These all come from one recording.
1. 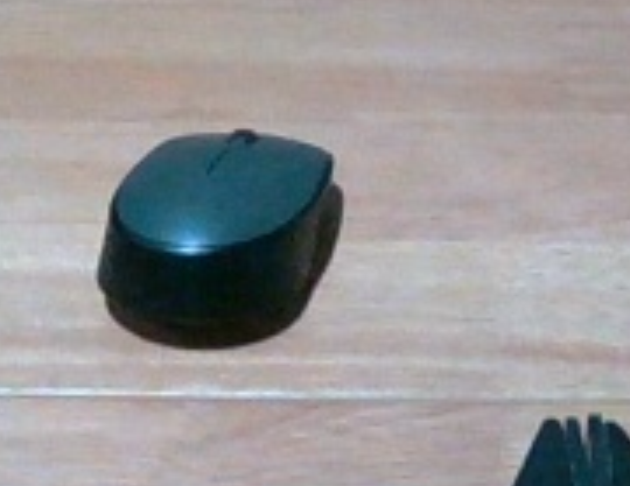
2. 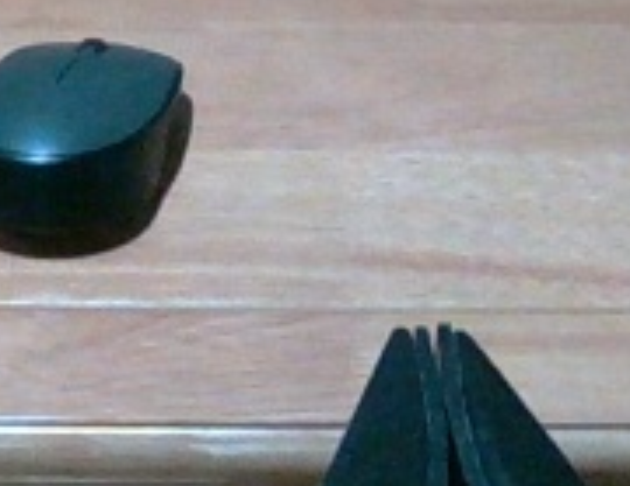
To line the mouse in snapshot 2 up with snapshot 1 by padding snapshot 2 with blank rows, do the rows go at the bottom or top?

top

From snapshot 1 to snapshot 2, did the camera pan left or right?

right

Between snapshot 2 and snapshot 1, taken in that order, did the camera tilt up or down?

up

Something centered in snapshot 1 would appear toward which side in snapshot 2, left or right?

left

